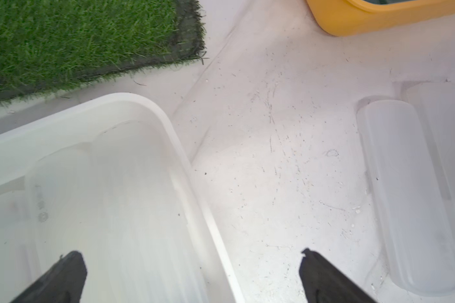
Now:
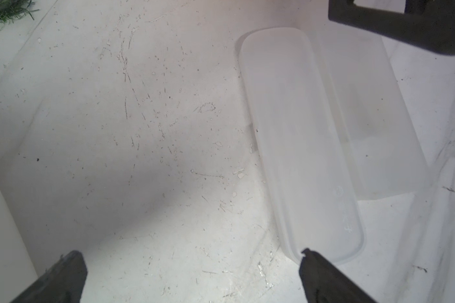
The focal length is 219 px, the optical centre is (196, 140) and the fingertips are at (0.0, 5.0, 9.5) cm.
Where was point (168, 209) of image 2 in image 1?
[302, 229]
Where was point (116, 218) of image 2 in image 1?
[263, 229]
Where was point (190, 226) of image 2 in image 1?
[318, 245]
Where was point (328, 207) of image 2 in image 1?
[431, 249]
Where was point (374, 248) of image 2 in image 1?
out of view
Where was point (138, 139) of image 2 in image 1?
[280, 170]
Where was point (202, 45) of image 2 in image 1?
[328, 103]
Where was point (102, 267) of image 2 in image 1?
[252, 266]
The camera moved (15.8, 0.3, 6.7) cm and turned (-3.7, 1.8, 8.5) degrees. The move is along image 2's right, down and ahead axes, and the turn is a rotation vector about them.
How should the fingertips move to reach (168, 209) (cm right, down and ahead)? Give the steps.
Match in image 1: (302, 229)
Lens distortion: small
Corrected for the turn = (302, 229) rotated by (3.7, -1.8, -8.5) degrees = (302, 196)
Disparity in x = 302 - 168 = 134 px
Pixels from centre = 302 - 196 = 106 px
Depth = (focal length * move right - pixels from centre * move ahead) / disparity = (219 * 15.8 - 106 * 6.7) / 134 = (3460.2 - 710.2) / 134 = 2750 / 134 = 20.5 cm
Right of the camera ≈ -2.6 cm
Down from the camera ≈ 6.1 cm
Offset = (right, down, depth) - fingertips = (-2.6, 6.1, 20.5) - (0.0, 5.0, 9.5) = (-2.6, 1.1, 11.0) cm
Is that point where the fingertips would close? no
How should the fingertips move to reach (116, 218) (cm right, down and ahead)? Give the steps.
Match in image 1: (263, 229)
Lens distortion: small
Corrected for the turn = (263, 229) rotated by (3.7, -1.8, -8.5) degrees = (265, 202)
Disparity in x = 265 - 116 = 149 px
Pixels from centre = 265 - 196 = 69 px
Depth = (focal length * move right - pixels from centre * move ahead) / disparity = (219 * 15.8 - 69 * 6.7) / 149 = (3460.2 - 462.3) / 149 = 2997.9 / 149 = 20.1 cm
Right of the camera ≈ -7.4 cm
Down from the camera ≈ 6.7 cm
Offset = (right, down, depth) - fingertips = (-7.4, 6.7, 20.1) - (0.0, 5.0, 9.5) = (-7.4, 1.7, 10.6) cm
Is that point where the fingertips would close? no
